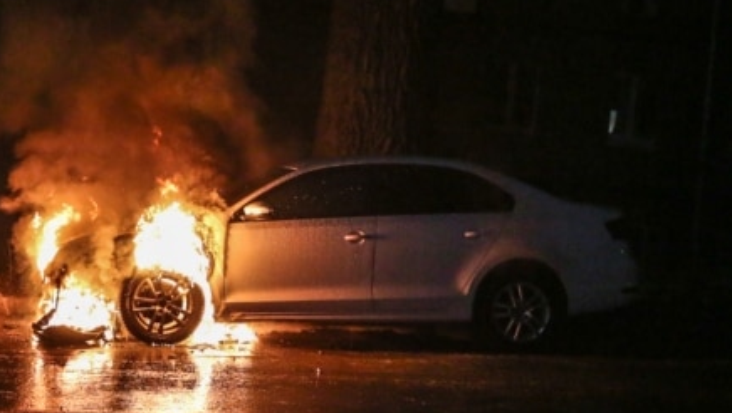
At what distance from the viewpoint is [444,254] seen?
426 inches

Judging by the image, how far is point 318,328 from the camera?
38.8ft

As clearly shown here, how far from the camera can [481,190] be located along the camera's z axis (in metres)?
11.1

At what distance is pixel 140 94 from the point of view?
12068mm

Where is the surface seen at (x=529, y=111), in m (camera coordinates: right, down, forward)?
(2.80, -1.63, 23.66)

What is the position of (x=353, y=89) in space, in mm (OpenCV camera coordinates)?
(-128, -1176, 13805)

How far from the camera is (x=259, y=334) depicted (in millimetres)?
11306

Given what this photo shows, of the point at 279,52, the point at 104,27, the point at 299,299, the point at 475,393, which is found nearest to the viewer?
the point at 475,393

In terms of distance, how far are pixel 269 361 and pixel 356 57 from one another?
4.71 metres

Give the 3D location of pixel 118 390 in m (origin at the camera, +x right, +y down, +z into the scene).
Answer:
(-1.57, 1.17, 8.58)

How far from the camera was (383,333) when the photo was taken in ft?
38.7

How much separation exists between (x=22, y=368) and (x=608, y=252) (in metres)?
4.72

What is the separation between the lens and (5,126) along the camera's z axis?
13.6 meters

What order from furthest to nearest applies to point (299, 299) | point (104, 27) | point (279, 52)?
1. point (279, 52)
2. point (104, 27)
3. point (299, 299)

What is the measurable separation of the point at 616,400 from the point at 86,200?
4.73m

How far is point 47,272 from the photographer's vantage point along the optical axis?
10549mm

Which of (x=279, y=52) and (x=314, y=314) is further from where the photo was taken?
(x=279, y=52)

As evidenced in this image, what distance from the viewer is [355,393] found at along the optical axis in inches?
346

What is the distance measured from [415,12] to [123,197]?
4.15 meters

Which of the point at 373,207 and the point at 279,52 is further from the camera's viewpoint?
the point at 279,52

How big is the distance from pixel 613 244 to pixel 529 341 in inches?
41.1

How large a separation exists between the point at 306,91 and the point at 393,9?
8537 millimetres

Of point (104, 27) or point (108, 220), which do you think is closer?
point (108, 220)
